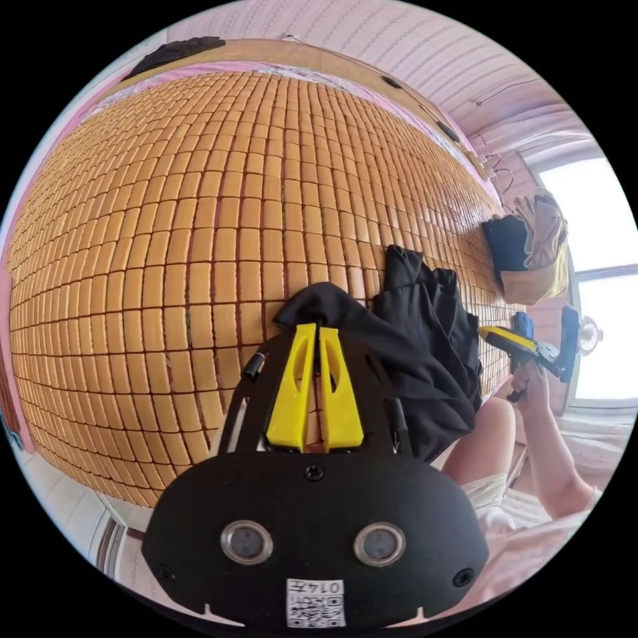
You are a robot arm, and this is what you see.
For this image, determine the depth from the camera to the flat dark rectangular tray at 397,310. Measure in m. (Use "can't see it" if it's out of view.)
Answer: can't see it
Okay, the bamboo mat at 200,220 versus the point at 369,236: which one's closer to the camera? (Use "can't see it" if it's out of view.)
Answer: Pretty sure it's the bamboo mat at 200,220.
